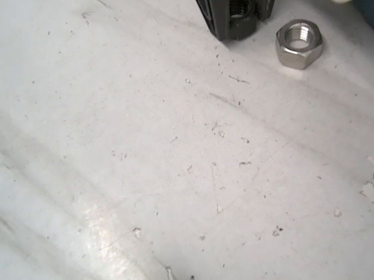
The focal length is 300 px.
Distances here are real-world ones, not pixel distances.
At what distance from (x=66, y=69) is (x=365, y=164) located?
7.55 inches

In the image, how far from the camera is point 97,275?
15.2 cm

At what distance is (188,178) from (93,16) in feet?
0.46

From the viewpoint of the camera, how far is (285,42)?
6.51 inches

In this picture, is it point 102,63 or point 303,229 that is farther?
point 102,63

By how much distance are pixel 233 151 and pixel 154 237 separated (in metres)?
0.06

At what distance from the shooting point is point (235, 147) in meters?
0.16

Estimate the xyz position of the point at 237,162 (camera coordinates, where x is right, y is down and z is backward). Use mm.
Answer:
(28, 11, -157)

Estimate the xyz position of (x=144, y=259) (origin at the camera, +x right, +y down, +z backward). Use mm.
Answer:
(-19, 54, -149)

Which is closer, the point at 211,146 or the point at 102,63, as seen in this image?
the point at 211,146

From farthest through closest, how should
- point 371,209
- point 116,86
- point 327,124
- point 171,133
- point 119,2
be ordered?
point 119,2 → point 116,86 → point 171,133 → point 327,124 → point 371,209

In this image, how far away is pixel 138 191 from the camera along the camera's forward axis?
0.540ft

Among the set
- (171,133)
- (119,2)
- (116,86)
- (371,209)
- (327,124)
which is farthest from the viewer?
(119,2)

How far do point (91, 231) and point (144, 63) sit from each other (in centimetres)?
10.0

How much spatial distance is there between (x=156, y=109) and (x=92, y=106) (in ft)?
0.14

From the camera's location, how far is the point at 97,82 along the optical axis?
0.20 m

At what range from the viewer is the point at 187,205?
0.507ft

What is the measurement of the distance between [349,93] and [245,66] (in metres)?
0.06

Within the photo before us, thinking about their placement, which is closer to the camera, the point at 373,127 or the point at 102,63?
the point at 373,127

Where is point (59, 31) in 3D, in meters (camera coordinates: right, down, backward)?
(-0.090, -0.073, -0.232)

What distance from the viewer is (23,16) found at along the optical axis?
24.8 centimetres

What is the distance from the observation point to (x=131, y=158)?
17.4cm

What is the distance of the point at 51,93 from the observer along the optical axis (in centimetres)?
20.9
